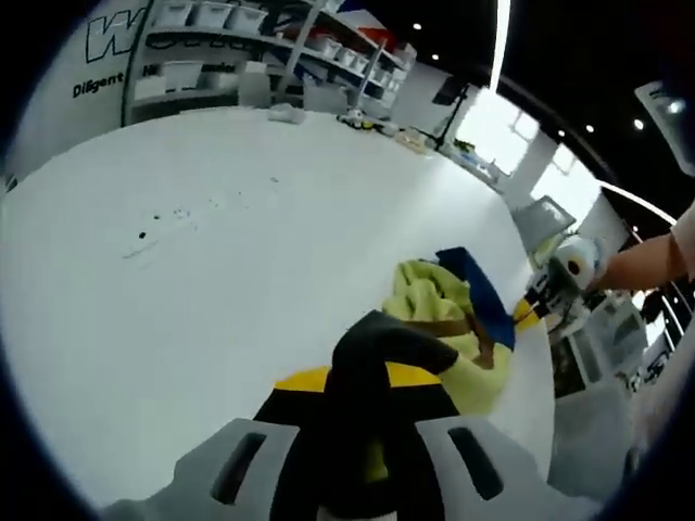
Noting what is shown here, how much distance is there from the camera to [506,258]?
19.95 inches

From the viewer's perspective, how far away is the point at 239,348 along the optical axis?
151mm

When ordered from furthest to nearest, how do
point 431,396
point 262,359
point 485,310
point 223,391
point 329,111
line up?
1. point 329,111
2. point 485,310
3. point 262,359
4. point 223,391
5. point 431,396

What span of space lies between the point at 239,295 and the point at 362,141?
0.795 metres

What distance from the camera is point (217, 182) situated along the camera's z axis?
28.8 cm

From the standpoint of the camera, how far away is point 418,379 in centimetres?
8.3

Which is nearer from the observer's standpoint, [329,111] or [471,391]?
[471,391]

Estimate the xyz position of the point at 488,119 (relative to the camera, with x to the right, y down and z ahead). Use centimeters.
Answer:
(320.0, -329.4, 398.0)

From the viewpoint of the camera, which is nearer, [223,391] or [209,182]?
[223,391]

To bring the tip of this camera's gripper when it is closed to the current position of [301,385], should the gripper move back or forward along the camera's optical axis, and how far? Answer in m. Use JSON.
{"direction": "back", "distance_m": 0.043}

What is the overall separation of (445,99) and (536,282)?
1967 mm

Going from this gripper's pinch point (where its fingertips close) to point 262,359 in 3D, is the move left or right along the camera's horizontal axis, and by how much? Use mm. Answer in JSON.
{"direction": "left", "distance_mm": 65}

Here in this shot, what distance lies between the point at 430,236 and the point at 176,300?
1.298 ft

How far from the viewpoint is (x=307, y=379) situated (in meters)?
0.087

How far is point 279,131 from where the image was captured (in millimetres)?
567

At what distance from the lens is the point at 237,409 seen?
0.386 ft

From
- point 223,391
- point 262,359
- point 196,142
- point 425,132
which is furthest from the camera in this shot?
point 425,132

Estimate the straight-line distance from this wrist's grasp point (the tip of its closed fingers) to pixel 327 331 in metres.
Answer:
0.072

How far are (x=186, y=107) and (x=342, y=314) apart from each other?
92.32 inches

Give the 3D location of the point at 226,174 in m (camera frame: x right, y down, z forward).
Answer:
(-0.202, -0.138, 0.313)

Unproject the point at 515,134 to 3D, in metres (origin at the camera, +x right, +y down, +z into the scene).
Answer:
(3.885, -2.998, 3.843)

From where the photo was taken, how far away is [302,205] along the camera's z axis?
321mm

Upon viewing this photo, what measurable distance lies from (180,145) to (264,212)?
0.997 ft

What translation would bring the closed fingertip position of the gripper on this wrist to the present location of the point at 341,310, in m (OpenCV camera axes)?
(-0.007, -0.002, 0.091)

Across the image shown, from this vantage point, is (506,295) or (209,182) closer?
(209,182)

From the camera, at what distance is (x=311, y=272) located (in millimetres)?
235

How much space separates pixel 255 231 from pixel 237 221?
0.092 feet
